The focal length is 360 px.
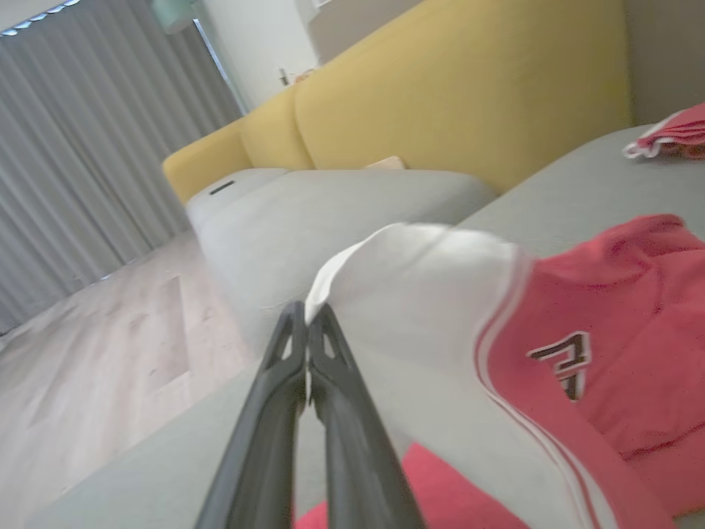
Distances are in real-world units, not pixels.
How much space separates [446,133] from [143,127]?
3215 millimetres

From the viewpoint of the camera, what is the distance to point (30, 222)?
2.81 meters

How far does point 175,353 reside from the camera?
4.301ft

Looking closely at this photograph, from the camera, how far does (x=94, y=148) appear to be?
2930 millimetres

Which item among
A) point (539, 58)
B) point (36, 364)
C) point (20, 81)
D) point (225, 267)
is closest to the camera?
point (539, 58)

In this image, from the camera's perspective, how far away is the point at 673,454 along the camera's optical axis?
0.606ft

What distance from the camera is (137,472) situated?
1.060 ft

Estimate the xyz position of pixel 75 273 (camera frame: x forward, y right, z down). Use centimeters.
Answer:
(306.7, -262.4, 8.0)

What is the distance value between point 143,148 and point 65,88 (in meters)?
0.74

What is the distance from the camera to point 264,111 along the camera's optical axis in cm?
190.7

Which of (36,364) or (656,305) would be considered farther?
(36,364)

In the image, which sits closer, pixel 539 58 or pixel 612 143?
pixel 612 143

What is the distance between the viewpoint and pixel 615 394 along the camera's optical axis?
0.699ft

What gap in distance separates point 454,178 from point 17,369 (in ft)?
8.59

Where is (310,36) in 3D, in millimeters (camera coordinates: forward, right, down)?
(1722, -203, -1088)

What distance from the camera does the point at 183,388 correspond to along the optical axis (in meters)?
1.08

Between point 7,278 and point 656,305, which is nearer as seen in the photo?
point 656,305

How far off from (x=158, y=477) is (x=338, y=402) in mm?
341

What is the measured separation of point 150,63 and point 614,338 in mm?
3825

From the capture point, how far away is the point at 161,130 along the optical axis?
315.8 centimetres

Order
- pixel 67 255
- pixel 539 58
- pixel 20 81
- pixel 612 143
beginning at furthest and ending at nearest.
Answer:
pixel 67 255 → pixel 20 81 → pixel 539 58 → pixel 612 143

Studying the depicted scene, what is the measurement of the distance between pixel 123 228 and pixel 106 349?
200.8cm

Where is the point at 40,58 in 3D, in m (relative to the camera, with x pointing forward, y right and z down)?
(2.594, -2.526, -1.699)
